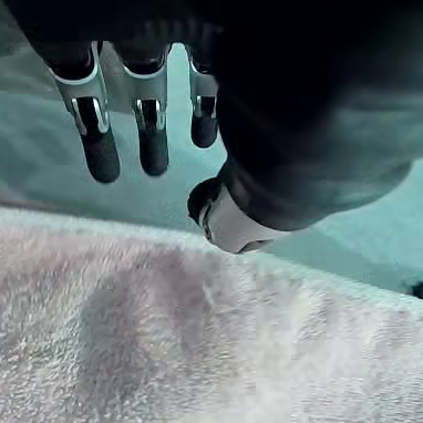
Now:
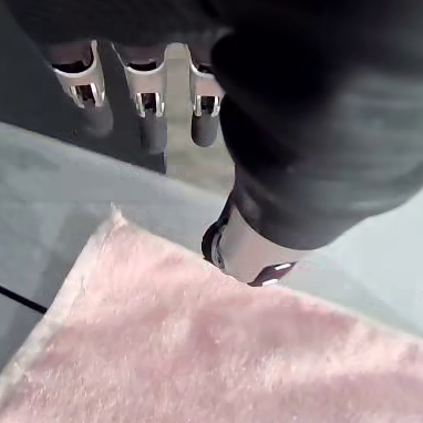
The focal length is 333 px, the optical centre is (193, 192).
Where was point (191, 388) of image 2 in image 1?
out of view
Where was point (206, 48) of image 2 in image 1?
on the gripper
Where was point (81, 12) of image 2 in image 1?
on the gripper
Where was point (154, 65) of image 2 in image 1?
on the gripper
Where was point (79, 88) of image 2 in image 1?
on the gripper
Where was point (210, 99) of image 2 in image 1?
on the gripper
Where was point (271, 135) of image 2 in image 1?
on the gripper
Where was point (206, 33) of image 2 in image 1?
on the gripper
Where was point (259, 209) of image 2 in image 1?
on the gripper
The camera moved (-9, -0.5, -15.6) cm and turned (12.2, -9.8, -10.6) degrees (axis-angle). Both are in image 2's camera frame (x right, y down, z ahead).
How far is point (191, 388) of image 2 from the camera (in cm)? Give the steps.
Match in image 1: out of view, so can't triangulate
Estimated depth ~ 25.8 cm
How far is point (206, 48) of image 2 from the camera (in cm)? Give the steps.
Match in image 1: it moves with the camera, so can't triangulate
Estimated depth ~ 7.5 cm
